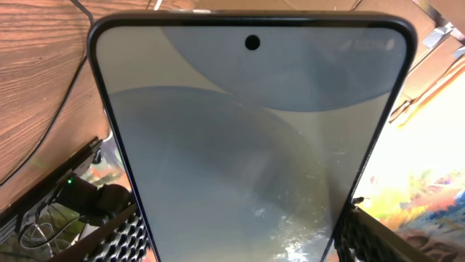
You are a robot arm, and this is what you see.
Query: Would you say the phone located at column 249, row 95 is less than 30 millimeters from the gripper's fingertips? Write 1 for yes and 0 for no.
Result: 0
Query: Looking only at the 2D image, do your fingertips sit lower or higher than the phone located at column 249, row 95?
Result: lower
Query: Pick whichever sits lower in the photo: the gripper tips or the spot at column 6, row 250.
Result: the spot at column 6, row 250
